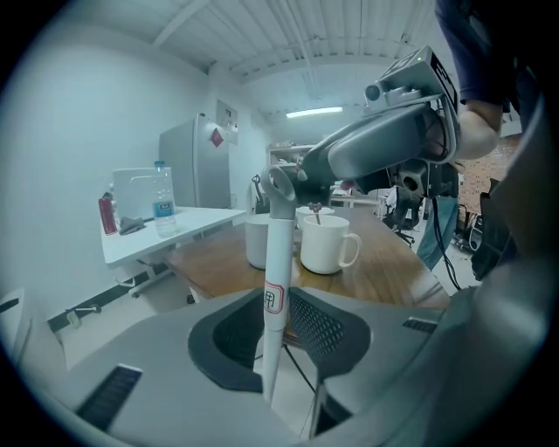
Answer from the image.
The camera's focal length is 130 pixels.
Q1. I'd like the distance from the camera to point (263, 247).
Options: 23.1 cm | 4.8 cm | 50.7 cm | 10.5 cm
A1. 23.1 cm

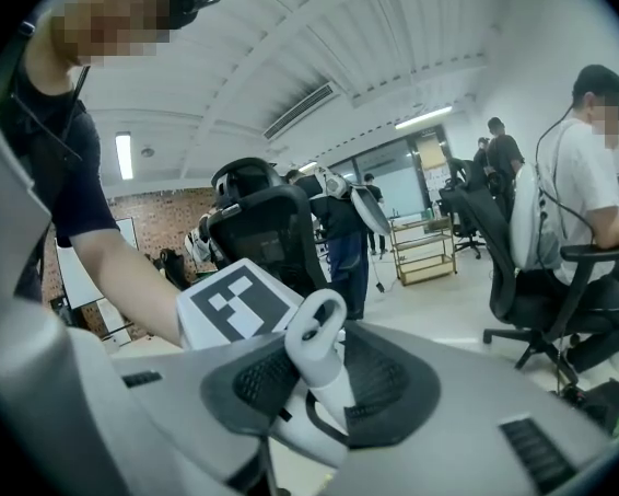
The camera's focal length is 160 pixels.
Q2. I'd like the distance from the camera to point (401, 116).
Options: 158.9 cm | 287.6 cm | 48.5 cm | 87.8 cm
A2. 287.6 cm

